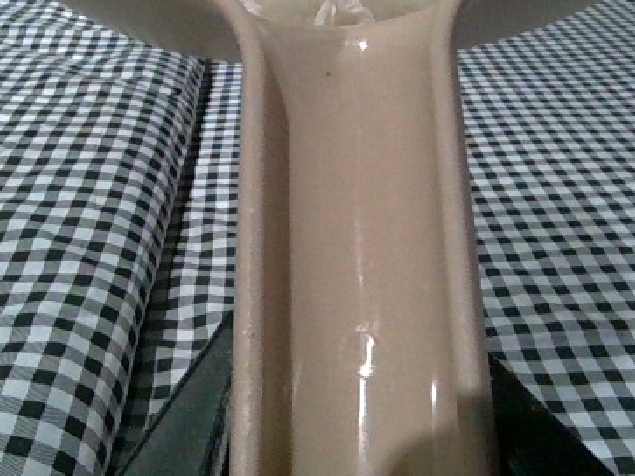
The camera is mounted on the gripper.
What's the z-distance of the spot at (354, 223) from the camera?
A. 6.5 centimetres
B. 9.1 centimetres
B. 9.1 centimetres

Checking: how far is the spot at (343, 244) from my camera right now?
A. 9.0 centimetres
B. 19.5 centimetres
A. 9.0 centimetres

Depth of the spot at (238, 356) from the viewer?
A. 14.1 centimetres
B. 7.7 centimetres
B. 7.7 centimetres

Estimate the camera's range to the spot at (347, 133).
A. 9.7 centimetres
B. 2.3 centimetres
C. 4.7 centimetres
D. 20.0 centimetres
A. 9.7 centimetres

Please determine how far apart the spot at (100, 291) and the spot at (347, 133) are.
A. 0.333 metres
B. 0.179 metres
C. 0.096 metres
A. 0.333 metres

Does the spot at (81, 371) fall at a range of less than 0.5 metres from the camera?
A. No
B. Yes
B. Yes

